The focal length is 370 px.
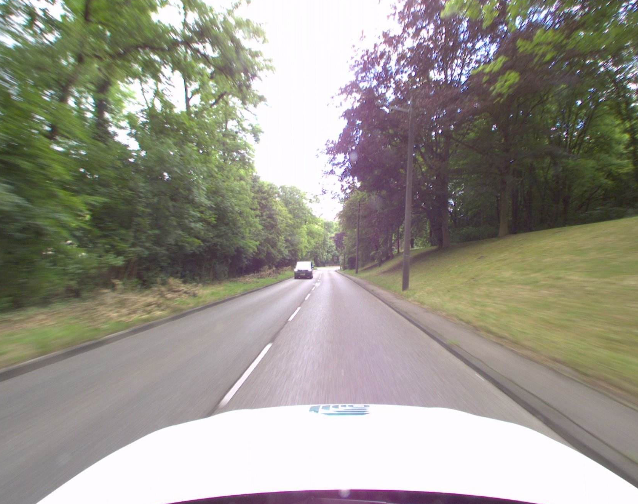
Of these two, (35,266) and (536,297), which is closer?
(536,297)

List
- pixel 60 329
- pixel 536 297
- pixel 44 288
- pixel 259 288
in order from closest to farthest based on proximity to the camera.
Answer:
pixel 60 329 → pixel 536 297 → pixel 44 288 → pixel 259 288

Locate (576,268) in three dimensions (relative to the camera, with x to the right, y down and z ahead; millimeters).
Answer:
(7822, 484, 10956)

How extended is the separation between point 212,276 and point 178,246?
4851 millimetres

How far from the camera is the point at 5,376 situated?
17.3 ft

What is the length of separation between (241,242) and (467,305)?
1774 cm

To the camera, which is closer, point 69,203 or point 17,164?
point 17,164

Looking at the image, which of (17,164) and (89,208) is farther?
(89,208)

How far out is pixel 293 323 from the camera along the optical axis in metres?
9.54

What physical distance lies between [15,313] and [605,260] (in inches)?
638

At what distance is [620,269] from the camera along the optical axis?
8965 mm

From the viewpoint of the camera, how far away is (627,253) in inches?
408

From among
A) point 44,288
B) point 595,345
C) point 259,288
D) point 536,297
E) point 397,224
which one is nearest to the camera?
point 595,345

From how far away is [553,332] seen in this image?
620 centimetres

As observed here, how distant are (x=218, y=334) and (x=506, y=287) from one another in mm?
9004

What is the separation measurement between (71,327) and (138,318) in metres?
1.93

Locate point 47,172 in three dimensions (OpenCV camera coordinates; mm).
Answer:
(-6576, -1893, 9421)

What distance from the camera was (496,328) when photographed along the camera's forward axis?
7451 mm

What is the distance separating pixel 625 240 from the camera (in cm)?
1196

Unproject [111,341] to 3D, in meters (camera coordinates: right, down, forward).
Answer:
(-4.18, 1.79, 7.66)

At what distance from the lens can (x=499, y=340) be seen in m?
6.69

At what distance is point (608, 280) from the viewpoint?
28.3 feet

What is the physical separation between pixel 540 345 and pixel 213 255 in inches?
841
